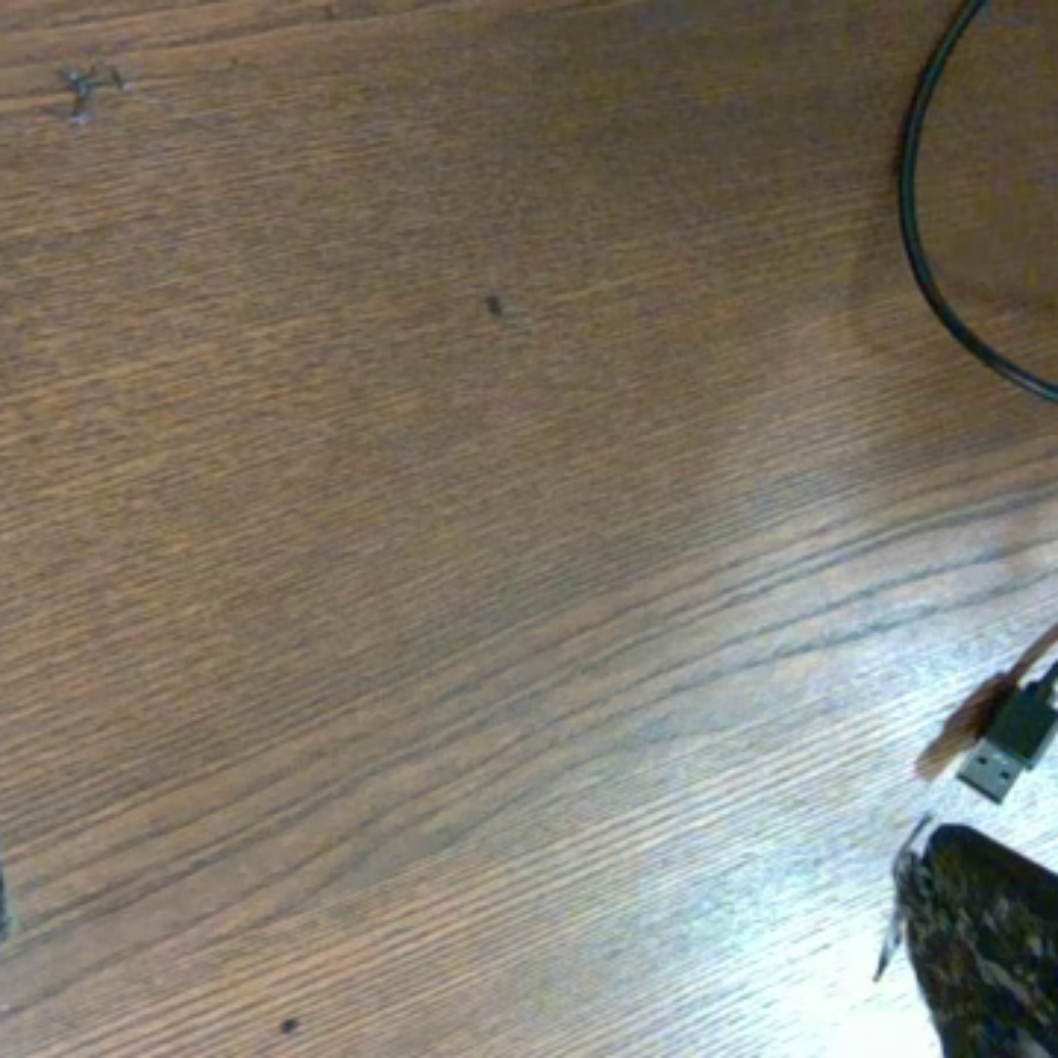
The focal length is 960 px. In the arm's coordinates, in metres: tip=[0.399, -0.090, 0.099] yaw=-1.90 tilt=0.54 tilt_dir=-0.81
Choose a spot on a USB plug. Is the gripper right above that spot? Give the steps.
USB plug: at (1009, 739)
Where the gripper would land: (331, 701)
Offset right in the picture ≈ 0.171 m
Offset up in the picture ≈ -0.015 m
Picture right, in the arm's axes = (cos(yaw), sin(yaw)) = (cos(-1.90), sin(-1.90)) = (-0.323, -0.946)
Picture up, in the arm's axes = (-sin(yaw), cos(yaw)) = (0.946, -0.323)
Move = offset right × picture right + offset up × picture up = 0.171 × (-0.323, -0.946) + (-0.015) × (0.946, -0.323) = (-0.069, -0.157) m
New position = tip + move = (0.399, -0.090) + (-0.069, -0.157) = (0.330, -0.247) m
Distance to move = √((-0.069)² + (-0.157)²) = 0.171 m
Lined up (within 0.02 m)? 0.171 ≥ 0.02, so no
